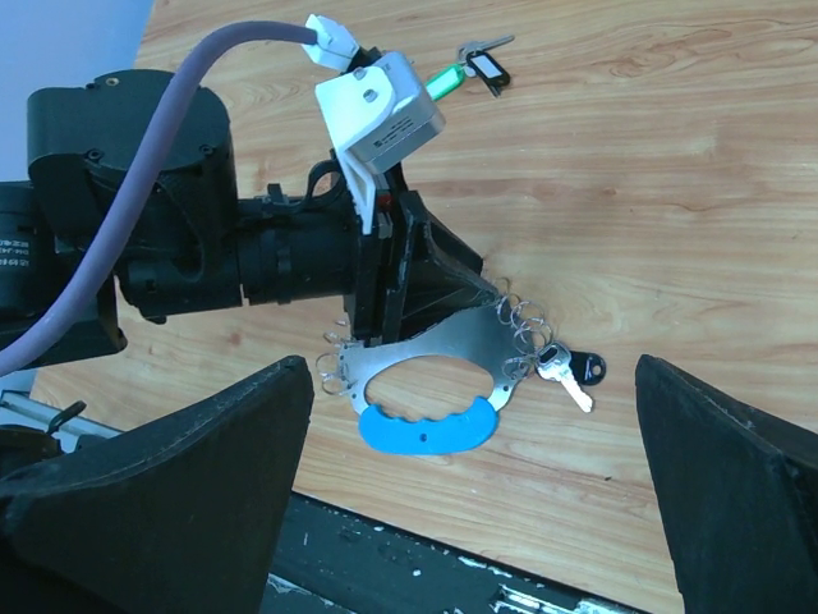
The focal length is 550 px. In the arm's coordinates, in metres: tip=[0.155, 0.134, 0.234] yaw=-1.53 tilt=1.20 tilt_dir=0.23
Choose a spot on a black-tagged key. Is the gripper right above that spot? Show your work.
Black-tagged key: at (491, 73)
Going straight down, the gripper lands at: (624, 420)
Error right in the image ≈ -0.083 m
Error up in the image ≈ 0.280 m
Image right, in the arm's axes = (cos(yaw), sin(yaw)) = (cos(-1.53), sin(-1.53)) = (0.041, -0.999)
Image up, in the arm's axes = (-sin(yaw), cos(yaw)) = (0.999, 0.041)
Move = error right * image right + error up * image up = -0.083 * (0.041, -0.999) + 0.280 * (0.999, 0.041) = (0.276, 0.094) m
Target = tip + move = (0.155, 0.134) + (0.276, 0.094) = (0.431, 0.228) m
Distance to move = sqrt(0.276^2 + 0.094^2) = 0.292 m
Lined up (within 0.02 m)? 0.292 >= 0.02, so no
